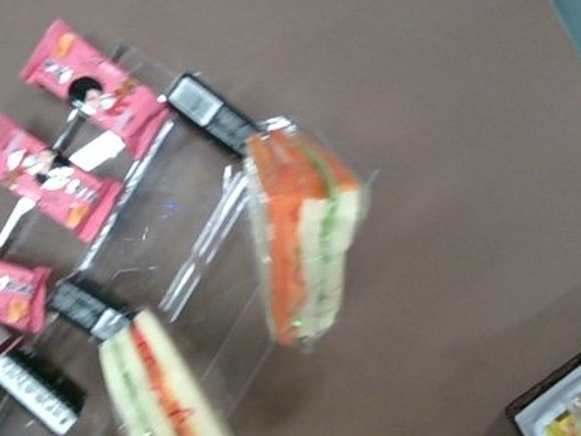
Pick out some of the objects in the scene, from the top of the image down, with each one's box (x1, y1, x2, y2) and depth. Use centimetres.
- pink snack packet: [21, 21, 168, 159]; 47.9 cm
- wrapped sandwich: [246, 123, 367, 345]; 31.7 cm

